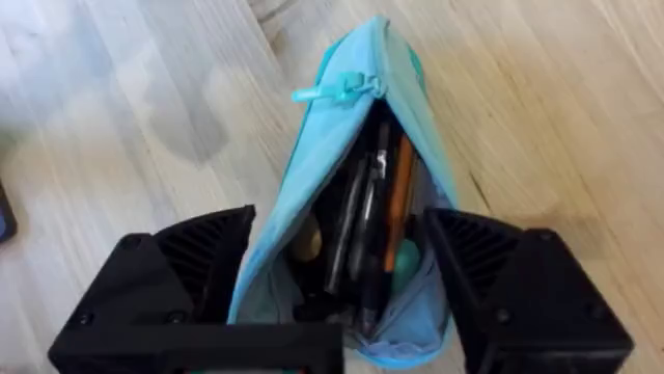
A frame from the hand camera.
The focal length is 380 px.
Which one's further back, the spot at pixel (x=518, y=188) or the spot at pixel (x=162, y=18)? Use a full sentence. Between the spot at pixel (x=518, y=188) and the spot at pixel (x=162, y=18), the one lying at greater depth is the spot at pixel (x=162, y=18).
Tell me how far into the scene the spot at pixel (x=48, y=39) sits, measured from the camera. Give it in centimetres. Round it. Use a full sentence. Measured from the camera, the spot at pixel (x=48, y=39) is 36 centimeters away.
From this vantage point, how far off is the spot at pixel (x=219, y=131), in centimetres? Round it. Use a full sentence. The scene depth at the spot at pixel (x=219, y=131) is 32 centimeters.
In this image, which is closer: the spot at pixel (x=328, y=65) or the spot at pixel (x=109, y=277)? Use a full sentence. Measured from the camera, the closer of the spot at pixel (x=328, y=65) and the spot at pixel (x=109, y=277) is the spot at pixel (x=109, y=277).
Estimate the distance that separates the spot at pixel (x=109, y=277) and the spot at pixel (x=48, y=39). Give it in centimetres. Round it. Use a full sentence. The actual distance between the spot at pixel (x=109, y=277) and the spot at pixel (x=48, y=39) is close to 35 centimeters.
What is the Euclidean distance between the spot at pixel (x=366, y=225) and the spot at pixel (x=518, y=188), in centimetres? Round it. Use a full sentence. In the real scene, the spot at pixel (x=366, y=225) and the spot at pixel (x=518, y=188) are separated by 12 centimeters, point to point.
For this image, determine the depth of the spot at pixel (x=366, y=225). Give it in centimetres. Round it. Use a full sentence. Seen from the camera, the spot at pixel (x=366, y=225) lies at a depth of 26 centimeters.
